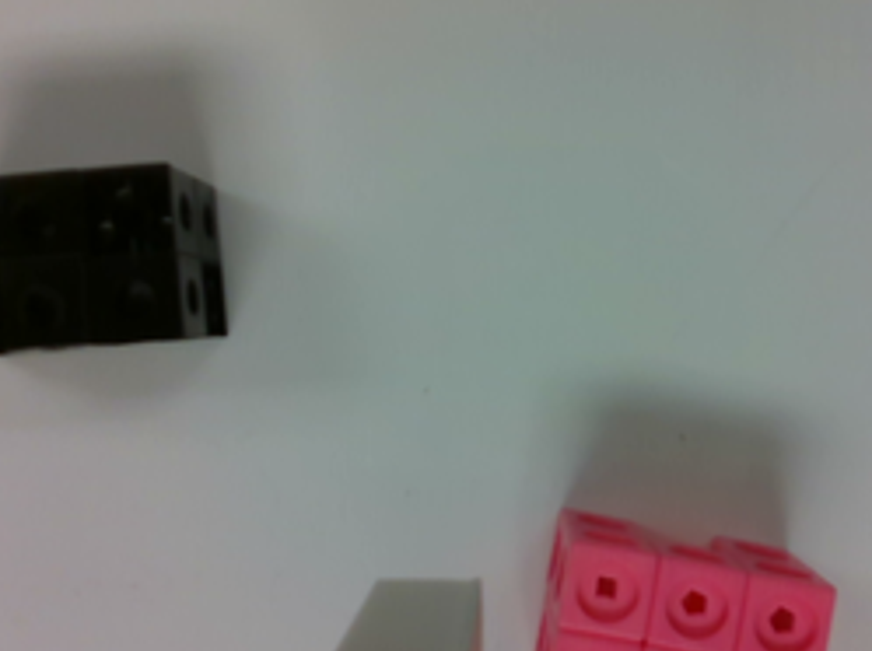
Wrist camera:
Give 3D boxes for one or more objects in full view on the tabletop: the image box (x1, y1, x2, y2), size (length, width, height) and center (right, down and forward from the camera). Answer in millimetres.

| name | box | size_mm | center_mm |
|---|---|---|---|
| black block | [88, 256, 210, 343] | [22, 18, 35] | [-63, -6, 259] |
| pink block | [546, 511, 658, 640] | [22, 22, 39] | [38, 57, 251] |

